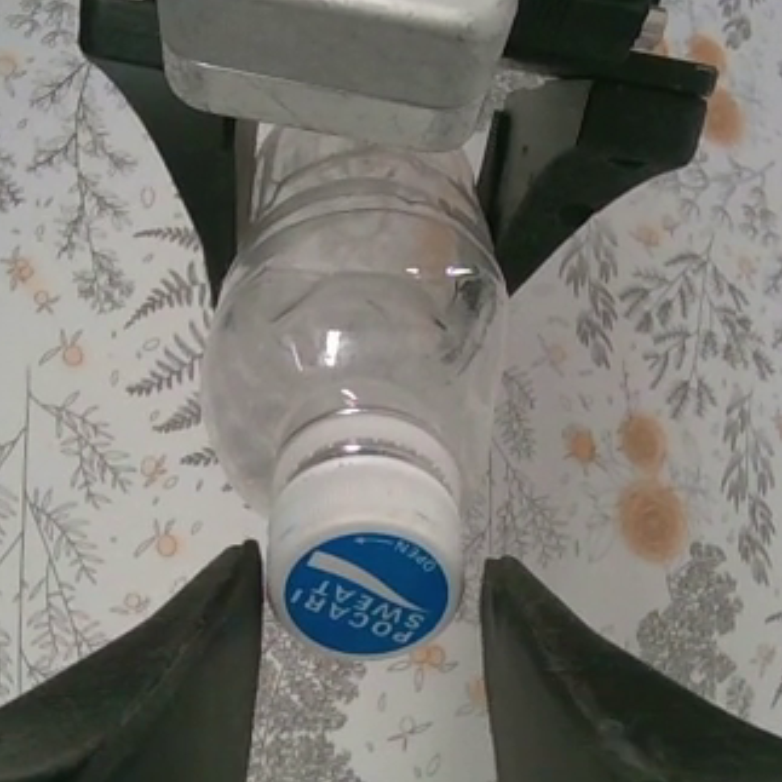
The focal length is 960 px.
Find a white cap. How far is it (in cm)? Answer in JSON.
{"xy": [364, 560], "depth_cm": 13.7}
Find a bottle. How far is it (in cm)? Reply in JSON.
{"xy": [359, 330], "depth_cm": 16.1}
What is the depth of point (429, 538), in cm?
13.8
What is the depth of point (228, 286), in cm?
18.1
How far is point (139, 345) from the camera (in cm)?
41.1
